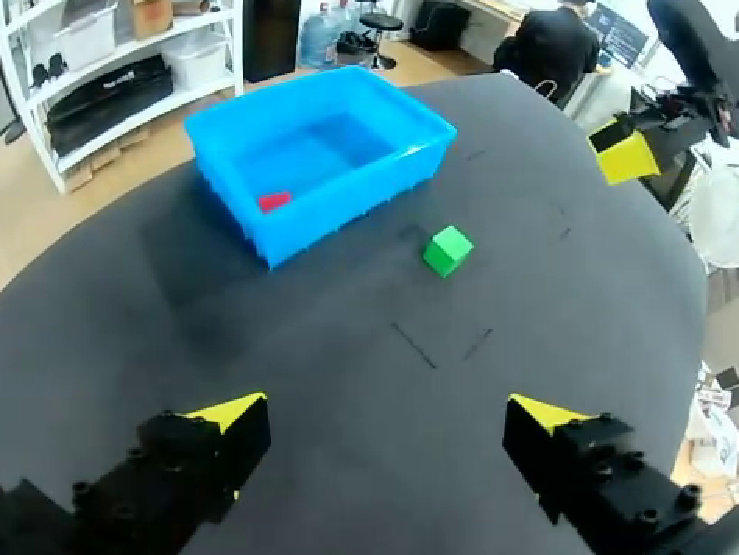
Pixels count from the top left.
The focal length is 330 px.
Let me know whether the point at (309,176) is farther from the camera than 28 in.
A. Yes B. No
B. No
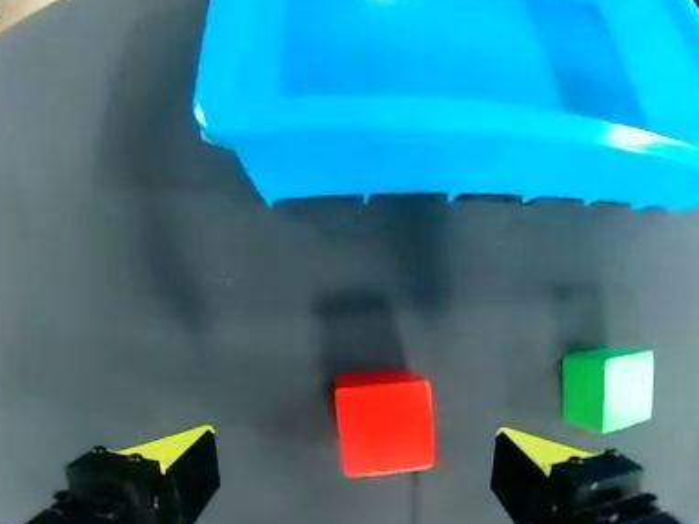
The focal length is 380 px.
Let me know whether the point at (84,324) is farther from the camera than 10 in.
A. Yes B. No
B. No
